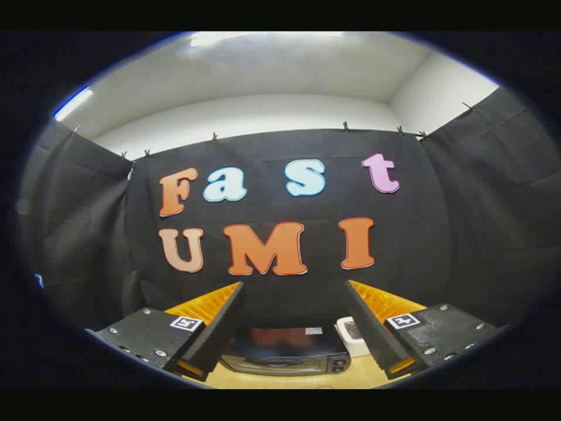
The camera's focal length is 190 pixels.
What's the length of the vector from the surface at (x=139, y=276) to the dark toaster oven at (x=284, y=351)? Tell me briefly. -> Somewhere around 41.3 inches.
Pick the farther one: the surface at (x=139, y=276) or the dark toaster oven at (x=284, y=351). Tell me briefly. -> It would be the surface at (x=139, y=276).
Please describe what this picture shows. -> A fisheye view shows two gripper fingers in front of a dark appliance on a light-coloured table, with large colourful letters spelling "Fast UMI" on a black curtain behind it.
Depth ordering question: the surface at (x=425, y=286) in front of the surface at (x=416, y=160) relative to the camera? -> yes
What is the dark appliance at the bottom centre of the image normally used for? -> Heating or toasting food
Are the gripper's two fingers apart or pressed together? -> Apart
